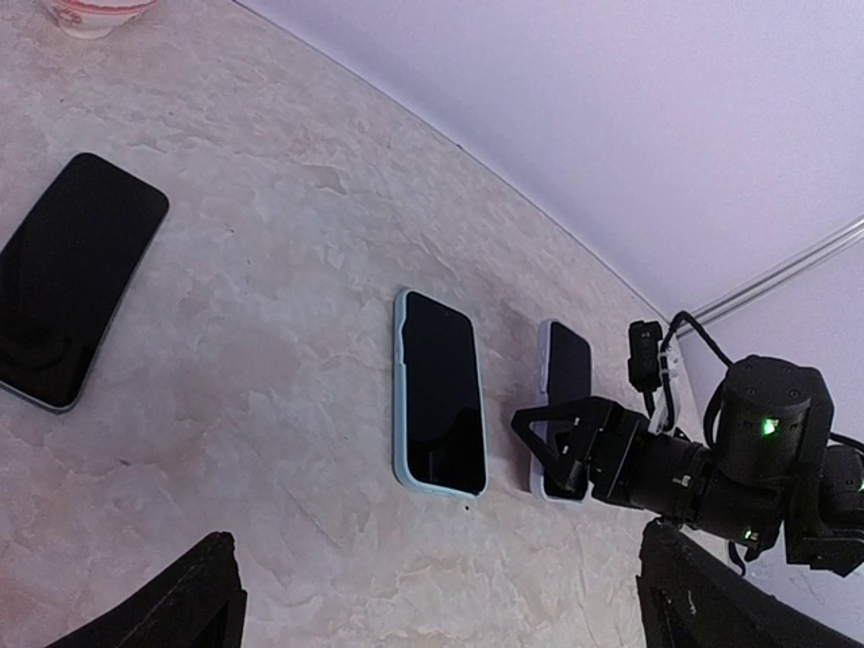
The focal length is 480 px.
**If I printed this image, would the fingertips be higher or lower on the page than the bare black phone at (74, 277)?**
Lower

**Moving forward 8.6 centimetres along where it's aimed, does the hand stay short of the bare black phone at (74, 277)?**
Yep

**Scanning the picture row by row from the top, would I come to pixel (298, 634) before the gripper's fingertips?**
Nope

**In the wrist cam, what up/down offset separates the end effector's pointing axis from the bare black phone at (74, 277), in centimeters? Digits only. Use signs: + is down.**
-2.5

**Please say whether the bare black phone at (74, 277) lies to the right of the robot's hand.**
Nope

